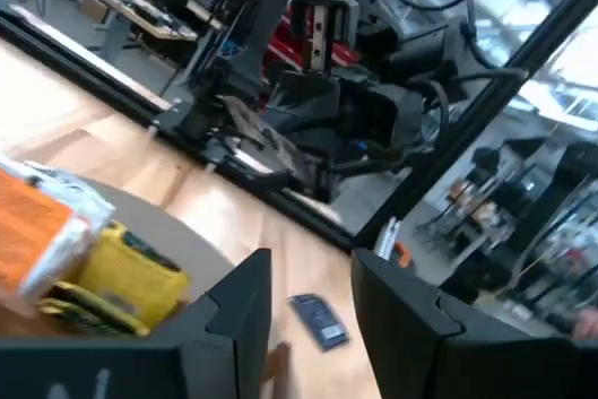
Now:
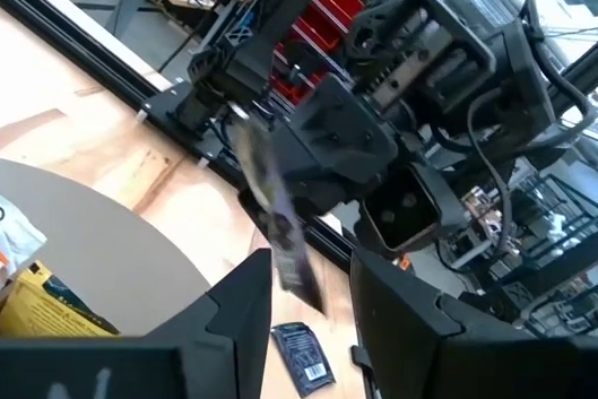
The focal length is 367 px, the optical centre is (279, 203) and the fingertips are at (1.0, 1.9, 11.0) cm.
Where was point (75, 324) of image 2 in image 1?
[144, 269]
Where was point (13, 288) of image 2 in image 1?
[94, 245]
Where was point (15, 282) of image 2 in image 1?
[97, 238]
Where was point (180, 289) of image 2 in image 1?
[208, 266]
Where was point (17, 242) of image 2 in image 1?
[93, 211]
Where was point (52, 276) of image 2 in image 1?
[126, 230]
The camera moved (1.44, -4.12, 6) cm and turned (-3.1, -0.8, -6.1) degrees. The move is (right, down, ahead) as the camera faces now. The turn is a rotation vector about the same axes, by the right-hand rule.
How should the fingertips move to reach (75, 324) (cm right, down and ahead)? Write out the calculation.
In image 1: (144, 269)
Lens distortion: small
Without the rotation = (144, 269) rotated by (3.1, 0.8, 6.1) degrees = (146, 234)
Disparity in y = 234 - 324 = -90 px
Pixels from centre = 234 - 203 = 31 px
Depth = (focal length * move down - pixels from centre * move ahead) / disparity = (367 * (-4.12) - 31 * 6) / (-90) = (-1512.04 - 186) / (-90) = -1698.04 / (-90) = 18.9 cm
Right of the camera ~ -10.7 cm
Down from the camera ~ 6.3 cm
Offset = (right, down, depth) - fingertips = (-10.7, 6.3, 18.9) - (1.0, 1.9, 11.0) = (-11.7, 4.4, 7.9) cm
Between the fingers? no
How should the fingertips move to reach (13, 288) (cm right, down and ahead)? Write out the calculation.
In image 1: (94, 245)
Lens distortion: small
Without the rotation = (94, 245) rotated by (3.1, 0.8, 6.1) degrees = (99, 205)
Disparity in x = 99 - 13 = 86 px
Pixels from centre = 99 - 279 = -180 px
Depth = (focal length * move right - pixels from centre * move ahead) / disparity = (367 * 1.44 - (-180) * 6) / 86 = (528.48 - (-1080)) / 86 = 1608.48 / 86 = 18.7 cm
Right of the camera ~ -13.8 cm
Down from the camera ~ 4.4 cm
Offset = (right, down, depth) - fingertips = (-13.8, 4.4, 18.7) - (1.0, 1.9, 11.0) = (-14.8, 2.5, 7.7) cm
Between the fingers? no
